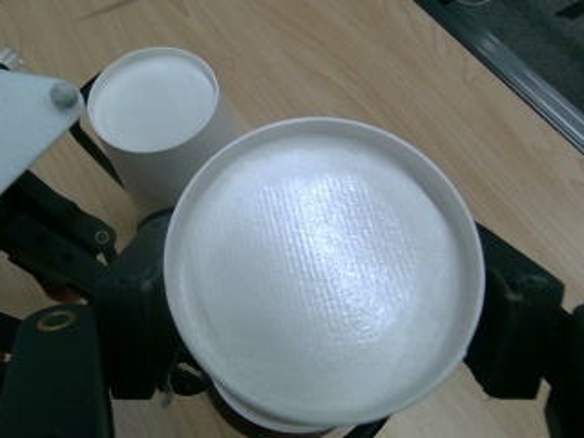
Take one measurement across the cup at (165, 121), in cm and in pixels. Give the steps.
Actual size ≈ 5.3 cm
Opposite edges: (105, 152), (220, 95)
Size in the image = √((220 - 105)² + (152 - 95)²) = 128 px
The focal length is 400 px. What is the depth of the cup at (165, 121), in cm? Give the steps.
Distance = focal length · actual size / size in the image = 400 · 5.3 / 128 = 16.6 cm
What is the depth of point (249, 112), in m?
0.342
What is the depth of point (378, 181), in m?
0.080
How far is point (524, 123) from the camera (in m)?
0.333
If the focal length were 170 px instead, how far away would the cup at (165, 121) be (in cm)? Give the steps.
Distance = focal length · actual size / size in the image = 170 · 5.3 / 128 = 7.0 cm
